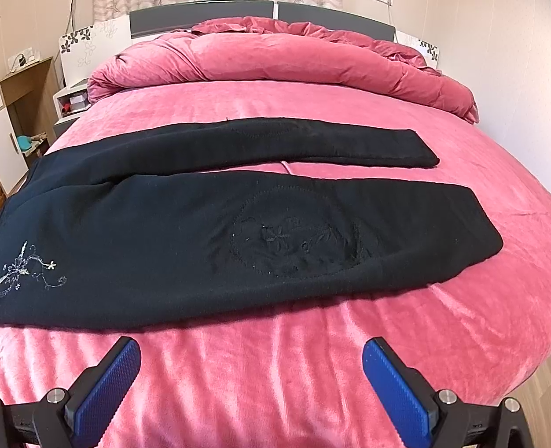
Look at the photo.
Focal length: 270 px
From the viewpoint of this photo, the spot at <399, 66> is 867 mm away.
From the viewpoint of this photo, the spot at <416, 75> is 878 mm away.
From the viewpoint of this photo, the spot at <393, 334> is 222 mm away.
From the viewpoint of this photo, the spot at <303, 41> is 804 mm away.
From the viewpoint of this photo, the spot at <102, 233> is 261 mm away.
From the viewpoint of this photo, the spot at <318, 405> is 173 mm away.
